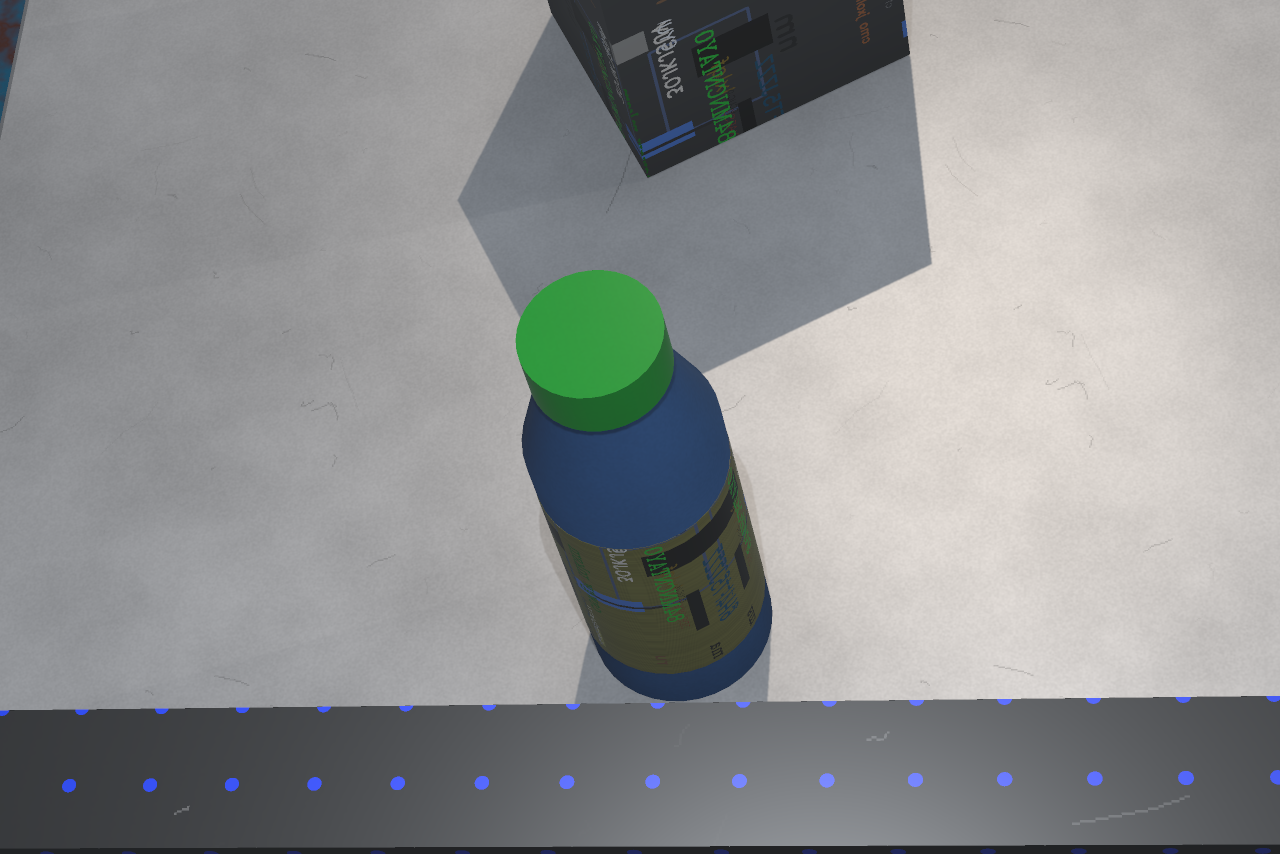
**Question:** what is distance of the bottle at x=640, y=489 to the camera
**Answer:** Around 23.7 inches.

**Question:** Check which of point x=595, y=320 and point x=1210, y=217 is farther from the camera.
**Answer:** Point x=1210, y=217.

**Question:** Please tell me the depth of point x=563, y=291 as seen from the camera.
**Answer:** Around 23.3 inches.

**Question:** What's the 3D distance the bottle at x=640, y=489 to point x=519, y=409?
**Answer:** Around 5.2 inches.

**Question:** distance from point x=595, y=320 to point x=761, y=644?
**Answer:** Around 5.0 inches.

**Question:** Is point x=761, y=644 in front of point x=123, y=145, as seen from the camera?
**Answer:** Yes.

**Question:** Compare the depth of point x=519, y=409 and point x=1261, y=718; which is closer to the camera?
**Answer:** Point x=1261, y=718.

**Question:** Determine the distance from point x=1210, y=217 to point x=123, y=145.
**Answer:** Around 11.3 inches.

